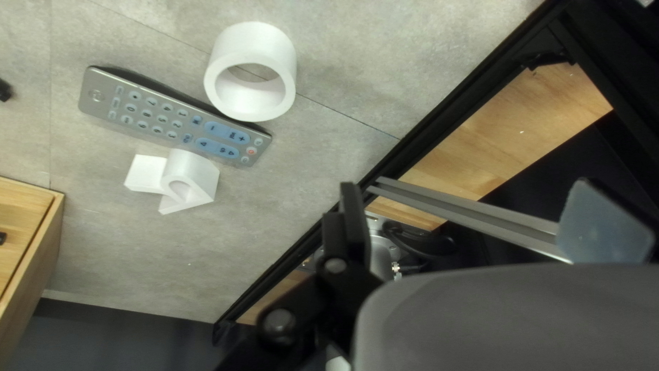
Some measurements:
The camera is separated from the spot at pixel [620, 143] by 13.0 inches.
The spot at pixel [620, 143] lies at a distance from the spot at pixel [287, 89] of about 11.7 inches.
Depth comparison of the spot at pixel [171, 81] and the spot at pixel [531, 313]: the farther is the spot at pixel [171, 81].
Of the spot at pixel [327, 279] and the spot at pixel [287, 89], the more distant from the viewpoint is the spot at pixel [287, 89].
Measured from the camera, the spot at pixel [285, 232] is 19.8 inches away.
